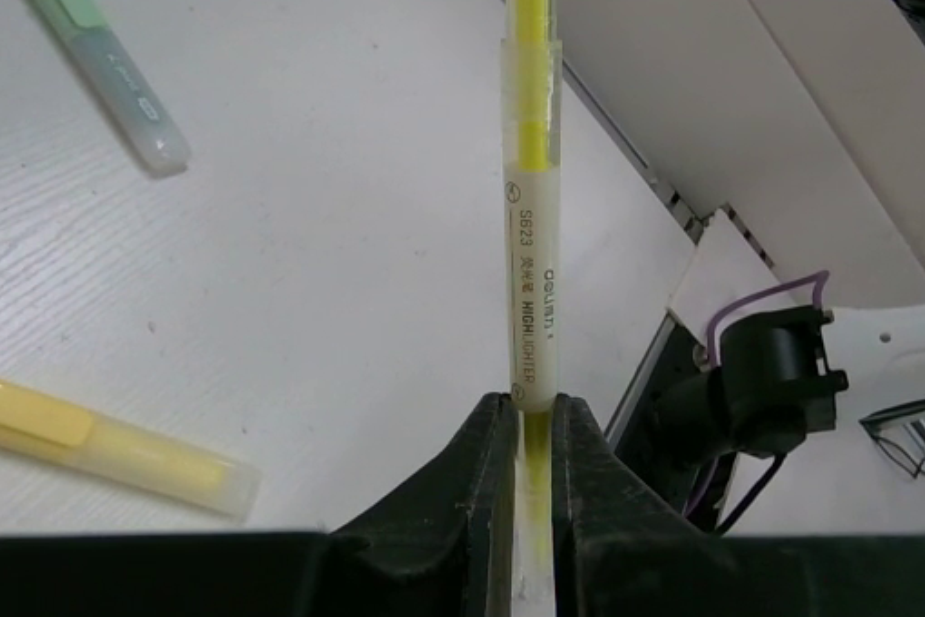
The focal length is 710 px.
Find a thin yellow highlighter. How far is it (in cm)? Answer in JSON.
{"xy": [28, 421], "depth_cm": 27.4}
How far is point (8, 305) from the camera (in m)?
0.29
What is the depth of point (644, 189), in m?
0.68
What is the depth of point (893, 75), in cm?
64.1
